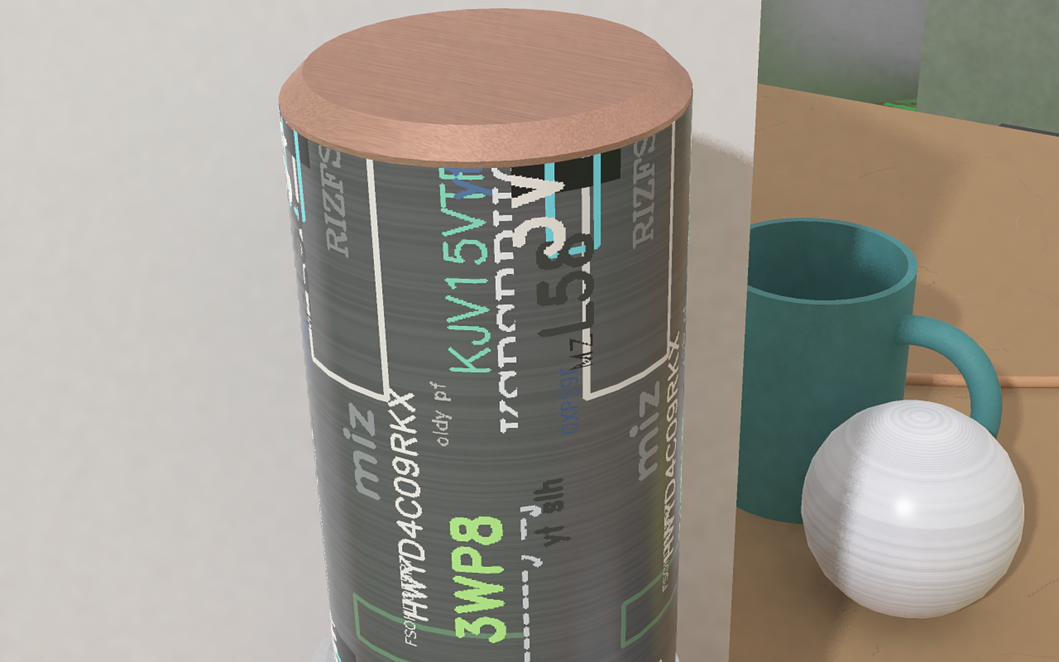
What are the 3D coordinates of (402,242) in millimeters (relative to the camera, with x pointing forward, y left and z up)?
(229, 19, 13)

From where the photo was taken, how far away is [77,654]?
13.39 inches

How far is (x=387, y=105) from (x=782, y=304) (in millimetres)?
286

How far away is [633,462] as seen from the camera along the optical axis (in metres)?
0.256

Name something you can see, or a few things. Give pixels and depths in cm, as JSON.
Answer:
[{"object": "can", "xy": [494, 333], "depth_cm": 23.4}, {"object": "ball", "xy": [912, 509], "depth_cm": 45.0}]

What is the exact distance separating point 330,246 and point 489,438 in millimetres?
38

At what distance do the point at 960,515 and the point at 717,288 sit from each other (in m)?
0.114

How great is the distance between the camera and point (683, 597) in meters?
0.435

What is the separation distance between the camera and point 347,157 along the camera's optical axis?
0.228m

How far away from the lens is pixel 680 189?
0.245 meters

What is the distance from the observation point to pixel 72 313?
30.7 cm

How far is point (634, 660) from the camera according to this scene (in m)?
0.276

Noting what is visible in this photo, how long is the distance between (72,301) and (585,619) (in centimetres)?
12.1

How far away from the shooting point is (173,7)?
293 millimetres

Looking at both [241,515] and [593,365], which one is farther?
[241,515]

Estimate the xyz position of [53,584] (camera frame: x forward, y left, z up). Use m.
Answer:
(0.330, 0.101, -0.054)

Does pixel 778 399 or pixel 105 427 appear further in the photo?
pixel 778 399

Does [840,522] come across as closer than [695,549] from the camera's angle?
No
